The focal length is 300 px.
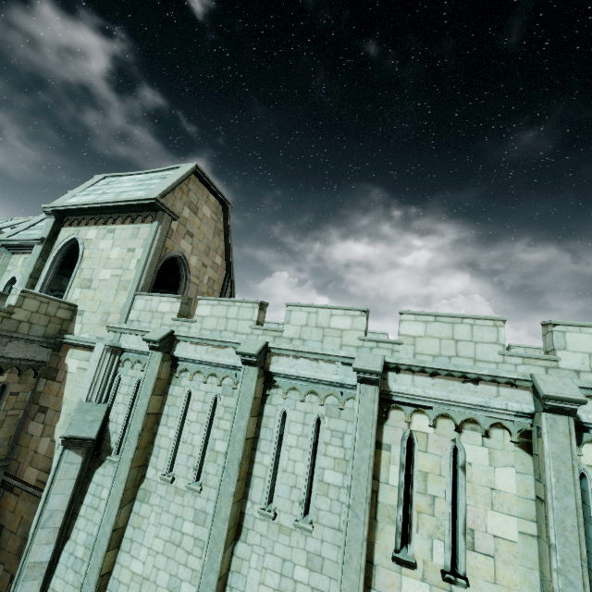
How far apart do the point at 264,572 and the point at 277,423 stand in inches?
128

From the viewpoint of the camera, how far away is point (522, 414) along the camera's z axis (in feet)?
20.7

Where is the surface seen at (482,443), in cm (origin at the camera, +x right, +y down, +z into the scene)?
(410, 325, 651)

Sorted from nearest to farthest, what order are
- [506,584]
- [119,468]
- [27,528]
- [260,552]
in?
1. [506,584]
2. [260,552]
3. [119,468]
4. [27,528]

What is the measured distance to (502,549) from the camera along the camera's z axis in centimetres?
587

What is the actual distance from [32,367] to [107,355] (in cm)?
303

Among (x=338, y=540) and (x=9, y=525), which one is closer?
(x=338, y=540)

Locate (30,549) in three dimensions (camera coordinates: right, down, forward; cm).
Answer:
(-747, 716, 834)

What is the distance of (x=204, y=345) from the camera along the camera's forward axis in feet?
30.6

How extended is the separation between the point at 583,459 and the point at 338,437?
4.94 meters

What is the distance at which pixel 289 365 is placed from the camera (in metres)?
8.23

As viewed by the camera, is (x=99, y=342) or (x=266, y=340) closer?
(x=266, y=340)

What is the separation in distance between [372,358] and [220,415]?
4.75 m

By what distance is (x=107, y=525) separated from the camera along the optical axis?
808 centimetres

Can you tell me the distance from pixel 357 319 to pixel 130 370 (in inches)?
313

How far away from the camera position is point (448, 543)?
613 centimetres

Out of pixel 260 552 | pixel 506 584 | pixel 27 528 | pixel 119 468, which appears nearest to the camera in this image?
pixel 506 584

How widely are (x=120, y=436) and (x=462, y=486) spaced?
9.77 m

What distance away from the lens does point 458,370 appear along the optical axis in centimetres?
676

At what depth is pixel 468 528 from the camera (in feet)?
20.1

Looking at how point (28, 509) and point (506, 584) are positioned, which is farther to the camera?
point (28, 509)

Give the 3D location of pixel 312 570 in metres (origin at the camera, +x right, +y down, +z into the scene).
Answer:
(0.37, 6.22, 6.71)

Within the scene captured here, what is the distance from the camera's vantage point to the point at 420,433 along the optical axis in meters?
6.95
